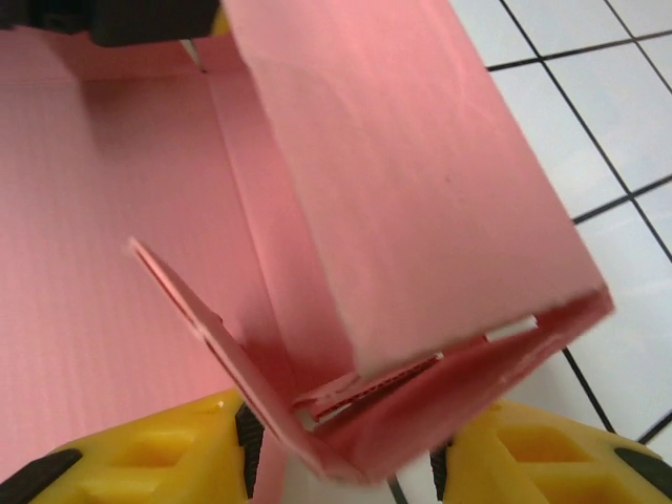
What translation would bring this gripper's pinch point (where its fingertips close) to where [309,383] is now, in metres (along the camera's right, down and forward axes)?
(-0.012, 0.011, 0.056)

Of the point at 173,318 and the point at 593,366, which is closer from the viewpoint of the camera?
the point at 173,318

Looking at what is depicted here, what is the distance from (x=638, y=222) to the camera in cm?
23.0

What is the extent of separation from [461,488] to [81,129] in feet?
0.566

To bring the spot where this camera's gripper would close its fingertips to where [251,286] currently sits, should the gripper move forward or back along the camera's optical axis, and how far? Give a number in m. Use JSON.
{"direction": "forward", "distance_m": 0.066}

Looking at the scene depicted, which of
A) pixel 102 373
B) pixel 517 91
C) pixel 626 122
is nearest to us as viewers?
pixel 102 373

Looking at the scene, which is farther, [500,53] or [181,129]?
[500,53]

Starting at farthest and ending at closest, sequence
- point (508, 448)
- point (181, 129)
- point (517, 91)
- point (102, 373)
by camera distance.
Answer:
point (517, 91) > point (181, 129) > point (102, 373) > point (508, 448)

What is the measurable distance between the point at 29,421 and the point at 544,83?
29.5 centimetres

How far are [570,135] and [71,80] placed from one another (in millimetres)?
253

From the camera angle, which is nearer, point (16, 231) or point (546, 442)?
point (546, 442)

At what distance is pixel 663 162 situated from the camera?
255 millimetres

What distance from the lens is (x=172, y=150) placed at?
16.6 cm

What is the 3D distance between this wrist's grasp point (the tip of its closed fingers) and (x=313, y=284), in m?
0.074

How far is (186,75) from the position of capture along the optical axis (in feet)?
0.579

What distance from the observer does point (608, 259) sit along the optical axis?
0.214 metres

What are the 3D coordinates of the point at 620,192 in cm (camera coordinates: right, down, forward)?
(16.2, -3.6, 23.4)

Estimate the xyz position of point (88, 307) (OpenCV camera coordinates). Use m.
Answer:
(-0.084, 0.017, 0.139)

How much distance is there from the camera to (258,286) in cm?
16.0

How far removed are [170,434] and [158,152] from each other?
12.6 centimetres

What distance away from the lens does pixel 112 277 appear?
14.5 centimetres

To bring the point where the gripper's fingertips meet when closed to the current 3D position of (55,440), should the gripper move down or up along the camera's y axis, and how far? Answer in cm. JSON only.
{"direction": "down", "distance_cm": 2.1}

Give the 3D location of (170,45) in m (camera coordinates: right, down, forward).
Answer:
(-0.065, -0.083, 0.163)

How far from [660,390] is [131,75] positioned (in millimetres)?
276

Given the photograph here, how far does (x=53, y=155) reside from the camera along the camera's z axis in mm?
152

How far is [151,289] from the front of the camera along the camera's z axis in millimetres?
147

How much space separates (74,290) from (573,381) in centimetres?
20.4
